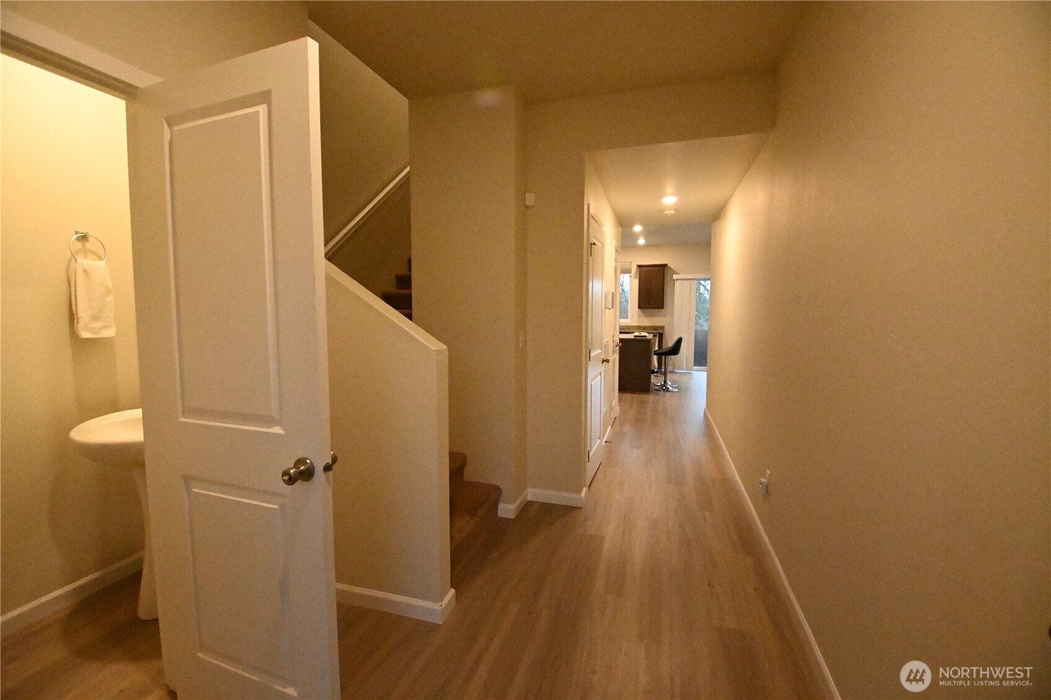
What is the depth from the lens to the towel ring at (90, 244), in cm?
199.8
